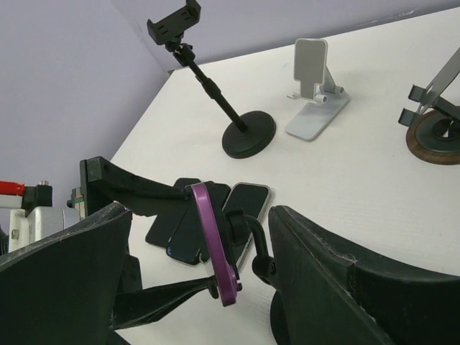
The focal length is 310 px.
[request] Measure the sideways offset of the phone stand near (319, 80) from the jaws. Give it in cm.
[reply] right 18.2 centimetres
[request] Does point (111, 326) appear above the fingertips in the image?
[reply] no
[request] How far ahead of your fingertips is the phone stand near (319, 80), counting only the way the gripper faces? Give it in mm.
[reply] 337 millimetres
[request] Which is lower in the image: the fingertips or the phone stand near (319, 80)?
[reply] the fingertips
